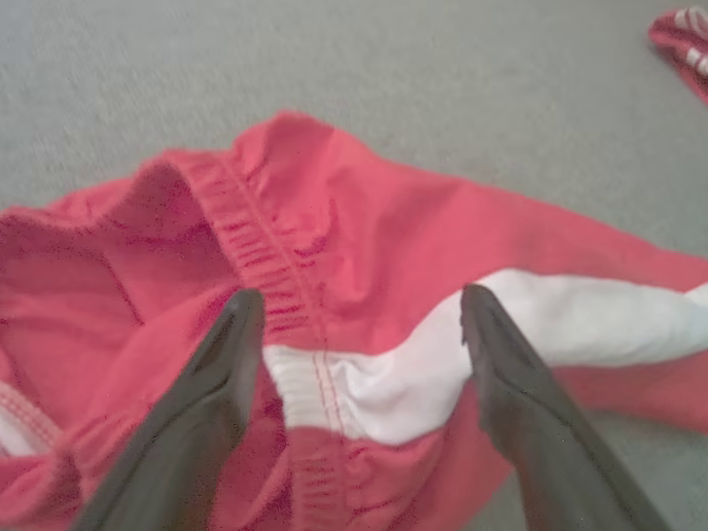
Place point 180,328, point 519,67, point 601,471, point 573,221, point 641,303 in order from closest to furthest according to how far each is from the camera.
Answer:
point 601,471 → point 180,328 → point 641,303 → point 573,221 → point 519,67

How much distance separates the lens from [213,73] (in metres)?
0.252

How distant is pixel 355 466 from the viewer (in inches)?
4.51

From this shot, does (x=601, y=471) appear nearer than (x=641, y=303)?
Yes

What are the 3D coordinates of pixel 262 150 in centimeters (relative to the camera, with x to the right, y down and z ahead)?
(-2.7, -3.5, 15.1)

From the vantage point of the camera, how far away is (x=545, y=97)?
0.304m

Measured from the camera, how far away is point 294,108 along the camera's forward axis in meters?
0.248

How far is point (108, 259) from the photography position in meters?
0.165

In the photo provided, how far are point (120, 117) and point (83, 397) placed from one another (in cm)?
12.8

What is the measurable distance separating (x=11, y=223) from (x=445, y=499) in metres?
0.151

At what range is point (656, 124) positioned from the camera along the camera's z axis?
1.049 ft

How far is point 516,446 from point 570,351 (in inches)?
2.48

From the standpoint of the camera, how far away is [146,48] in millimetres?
254

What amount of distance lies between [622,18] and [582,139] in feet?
0.642

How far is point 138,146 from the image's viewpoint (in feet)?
0.710

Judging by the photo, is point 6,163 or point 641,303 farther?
point 6,163

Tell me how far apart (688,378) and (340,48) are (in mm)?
238

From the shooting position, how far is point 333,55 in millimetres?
280

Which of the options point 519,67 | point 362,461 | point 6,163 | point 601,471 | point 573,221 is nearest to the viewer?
point 601,471

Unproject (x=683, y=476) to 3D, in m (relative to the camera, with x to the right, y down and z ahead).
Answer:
(0.137, 0.088, 0.204)

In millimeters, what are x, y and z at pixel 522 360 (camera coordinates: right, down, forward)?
(28, 16, 84)

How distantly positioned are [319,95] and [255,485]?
0.199 metres

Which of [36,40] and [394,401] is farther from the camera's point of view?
[36,40]
